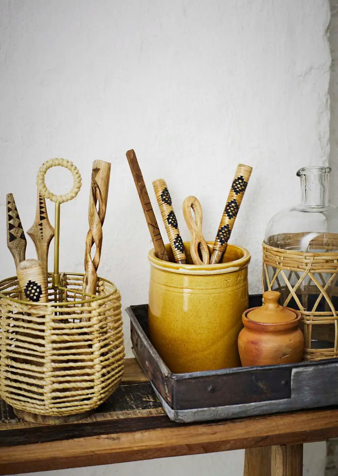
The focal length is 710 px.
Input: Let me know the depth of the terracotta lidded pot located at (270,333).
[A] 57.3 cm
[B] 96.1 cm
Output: [B] 96.1 cm
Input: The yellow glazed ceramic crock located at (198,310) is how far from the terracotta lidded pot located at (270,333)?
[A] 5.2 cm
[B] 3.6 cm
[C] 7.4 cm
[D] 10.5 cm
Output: [D] 10.5 cm
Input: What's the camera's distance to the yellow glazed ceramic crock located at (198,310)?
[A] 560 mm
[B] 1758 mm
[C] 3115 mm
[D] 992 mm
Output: [D] 992 mm
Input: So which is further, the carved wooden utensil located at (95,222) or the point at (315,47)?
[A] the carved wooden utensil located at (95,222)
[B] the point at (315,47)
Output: [B] the point at (315,47)
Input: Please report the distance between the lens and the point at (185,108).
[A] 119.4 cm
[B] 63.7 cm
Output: [A] 119.4 cm
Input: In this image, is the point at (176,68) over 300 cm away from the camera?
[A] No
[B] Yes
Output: [A] No
